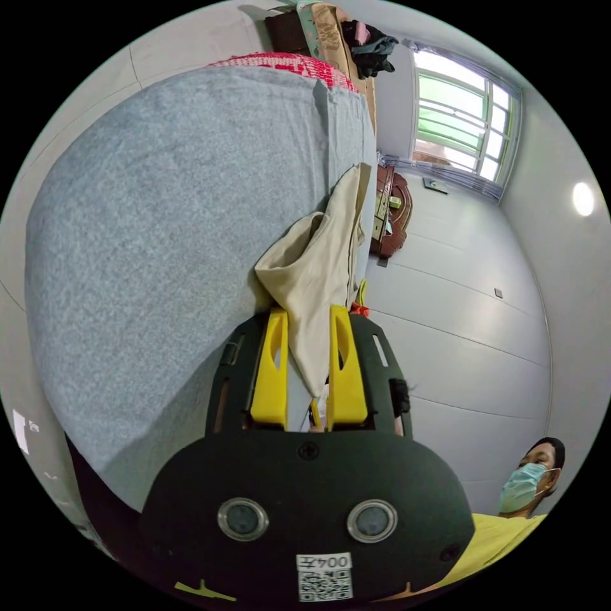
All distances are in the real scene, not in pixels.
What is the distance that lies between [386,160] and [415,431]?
168.39 inches

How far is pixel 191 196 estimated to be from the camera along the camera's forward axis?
64mm

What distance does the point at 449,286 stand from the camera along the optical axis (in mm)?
1495

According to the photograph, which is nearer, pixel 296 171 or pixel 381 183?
pixel 296 171

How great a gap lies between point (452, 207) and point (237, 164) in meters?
3.535

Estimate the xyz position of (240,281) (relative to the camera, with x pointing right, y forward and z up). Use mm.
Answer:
(-46, 117, 21)

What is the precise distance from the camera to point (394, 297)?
1544mm

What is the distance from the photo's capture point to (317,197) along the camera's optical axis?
190 millimetres

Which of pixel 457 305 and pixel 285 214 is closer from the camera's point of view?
pixel 285 214

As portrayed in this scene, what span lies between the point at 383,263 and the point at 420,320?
699 mm

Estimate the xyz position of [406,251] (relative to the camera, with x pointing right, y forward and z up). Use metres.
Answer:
(1.107, 1.781, 0.684)

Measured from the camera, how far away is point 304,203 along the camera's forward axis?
16.7 centimetres

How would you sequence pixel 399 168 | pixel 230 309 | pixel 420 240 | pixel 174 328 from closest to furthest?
pixel 174 328 → pixel 230 309 → pixel 420 240 → pixel 399 168

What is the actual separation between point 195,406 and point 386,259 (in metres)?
1.998

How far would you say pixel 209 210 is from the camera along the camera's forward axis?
7.6 centimetres

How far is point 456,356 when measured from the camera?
1189 mm

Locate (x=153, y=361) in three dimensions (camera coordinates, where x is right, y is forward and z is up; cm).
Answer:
(-7.6, 6.6, -2.4)

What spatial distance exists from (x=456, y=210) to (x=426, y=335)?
243.4 cm

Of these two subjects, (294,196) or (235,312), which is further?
(294,196)

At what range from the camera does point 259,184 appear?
0.337 ft

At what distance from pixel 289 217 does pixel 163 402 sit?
170 mm

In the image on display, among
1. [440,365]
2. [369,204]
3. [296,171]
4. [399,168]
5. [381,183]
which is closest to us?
[296,171]

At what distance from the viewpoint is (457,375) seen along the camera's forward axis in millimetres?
1116
